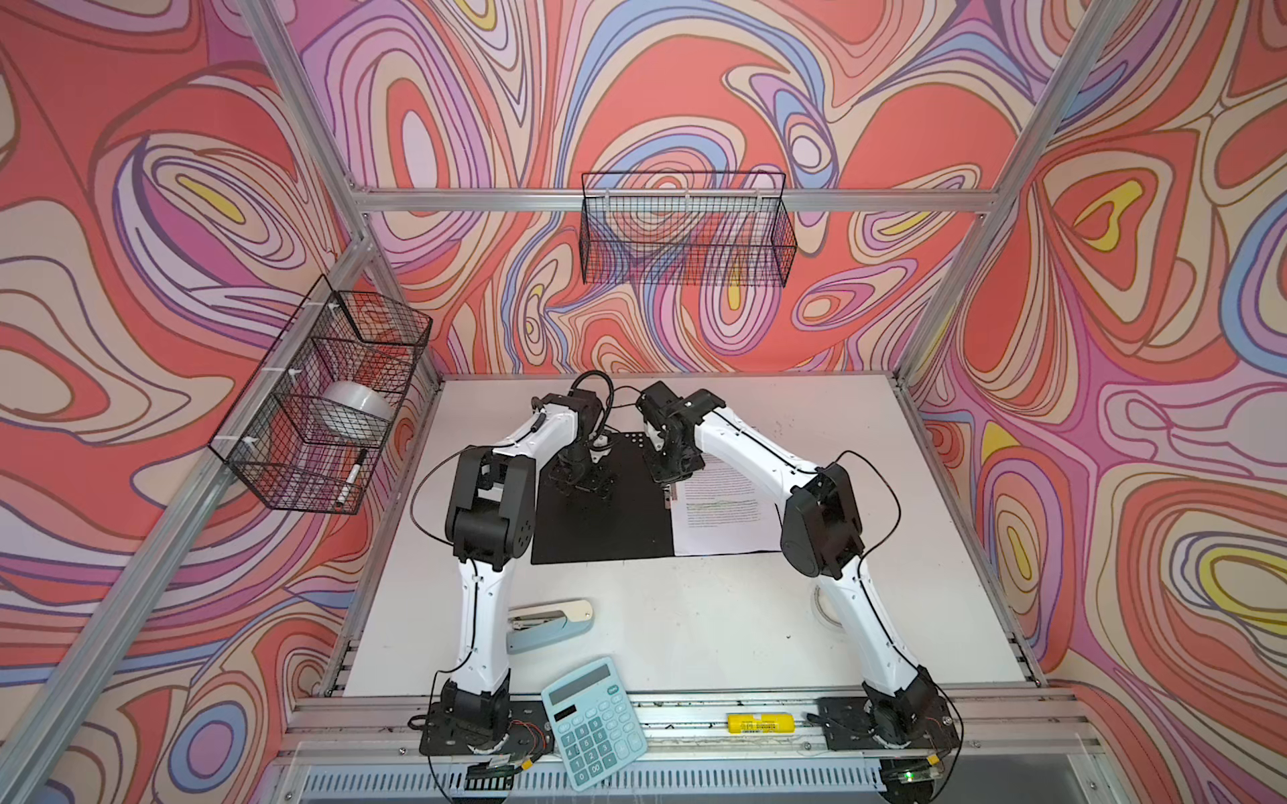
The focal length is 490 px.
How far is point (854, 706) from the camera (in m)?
0.760
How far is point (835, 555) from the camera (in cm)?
61.7
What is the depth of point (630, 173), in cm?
91.5
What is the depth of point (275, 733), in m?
0.728
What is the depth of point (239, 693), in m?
0.668
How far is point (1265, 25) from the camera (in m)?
0.540
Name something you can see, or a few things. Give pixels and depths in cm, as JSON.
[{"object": "blue cream stapler", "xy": [536, 626], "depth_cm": 81.9}, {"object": "teal calculator", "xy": [597, 731], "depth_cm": 72.3}]
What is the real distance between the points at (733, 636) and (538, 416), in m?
0.498
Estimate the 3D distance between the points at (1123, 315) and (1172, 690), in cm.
50.1
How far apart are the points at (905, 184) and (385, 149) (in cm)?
95.3
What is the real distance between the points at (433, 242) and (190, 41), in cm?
42.5
